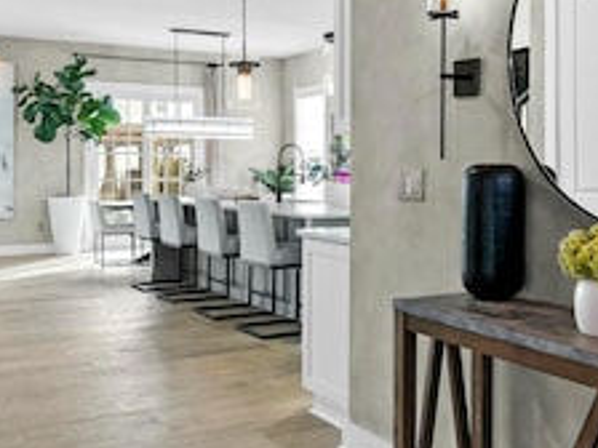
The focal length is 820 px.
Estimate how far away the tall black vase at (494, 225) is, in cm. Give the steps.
Opposite edges: (496, 164), (493, 302)
True size ≈ 39.3 cm
Apparent size = √((496 − 493)² + (302 − 164)²) = 138 px
Depth = focal length × true size ÷ apparent size = 820 × 39.3 ÷ 138 = 233.5 cm
